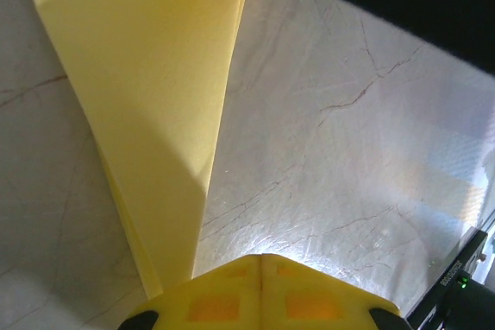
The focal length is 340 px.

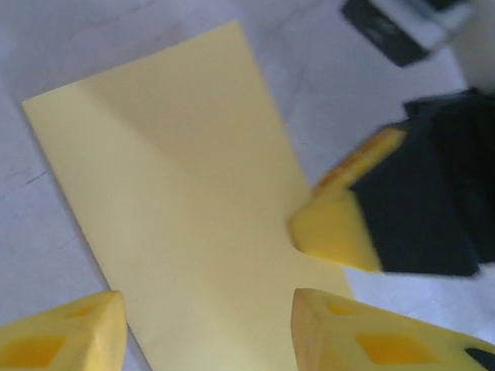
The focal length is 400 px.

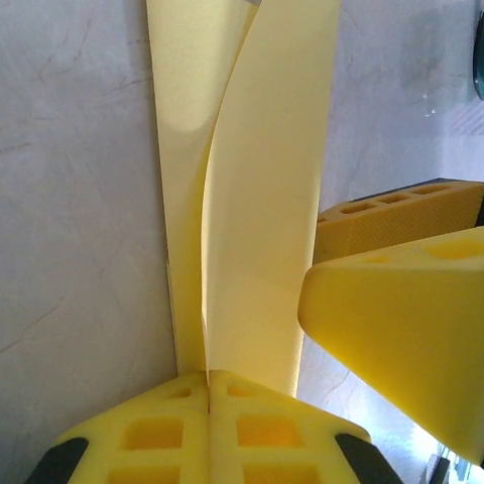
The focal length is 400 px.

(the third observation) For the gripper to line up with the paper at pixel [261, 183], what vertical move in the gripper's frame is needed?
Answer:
Up 4.3 centimeters.
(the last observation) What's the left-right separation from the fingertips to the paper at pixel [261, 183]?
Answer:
Right 1.3 centimeters.
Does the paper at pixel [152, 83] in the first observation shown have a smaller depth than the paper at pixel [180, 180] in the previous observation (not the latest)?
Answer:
Yes.
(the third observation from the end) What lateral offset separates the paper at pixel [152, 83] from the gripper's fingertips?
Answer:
Left 2.2 centimeters.
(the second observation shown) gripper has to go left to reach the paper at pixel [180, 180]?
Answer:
Yes.
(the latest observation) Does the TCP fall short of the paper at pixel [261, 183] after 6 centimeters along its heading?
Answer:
No.
